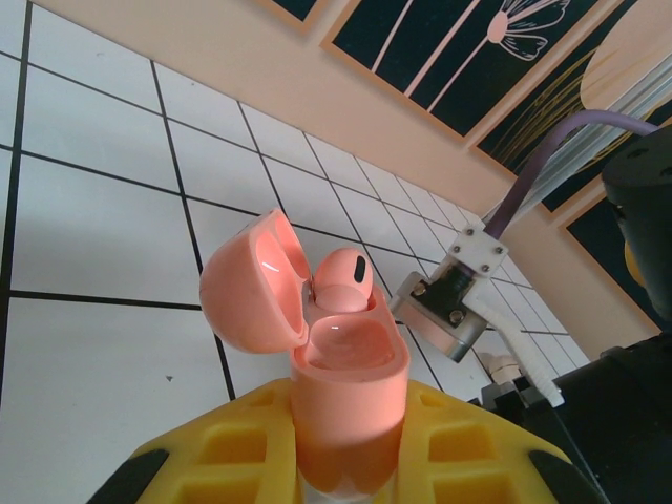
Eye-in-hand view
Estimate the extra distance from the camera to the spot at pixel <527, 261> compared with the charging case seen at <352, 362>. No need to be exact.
785 millimeters

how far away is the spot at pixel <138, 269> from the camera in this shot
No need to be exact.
234 millimeters

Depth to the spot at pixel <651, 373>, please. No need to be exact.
153 millimeters

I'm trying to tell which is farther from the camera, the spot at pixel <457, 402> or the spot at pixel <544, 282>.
The spot at pixel <544, 282>

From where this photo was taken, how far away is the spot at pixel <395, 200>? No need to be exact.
606 millimeters

